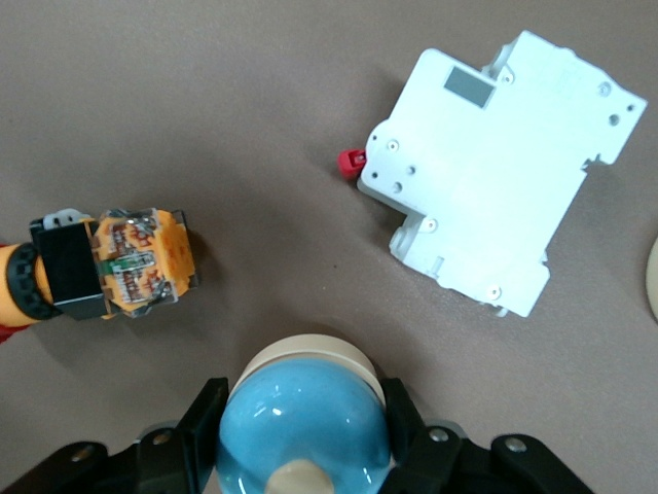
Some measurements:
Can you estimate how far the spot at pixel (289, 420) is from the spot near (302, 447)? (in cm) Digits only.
0.8
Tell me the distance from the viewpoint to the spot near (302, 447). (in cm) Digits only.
11.5
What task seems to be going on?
A gripper seems to be holding or moving a rounded object above a surface with other items on it.
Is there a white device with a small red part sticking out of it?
Yes, there is.
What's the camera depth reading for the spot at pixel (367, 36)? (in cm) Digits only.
14.8
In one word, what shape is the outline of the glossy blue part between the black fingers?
Round
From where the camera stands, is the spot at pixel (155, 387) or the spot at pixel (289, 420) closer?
spot at pixel (289, 420)
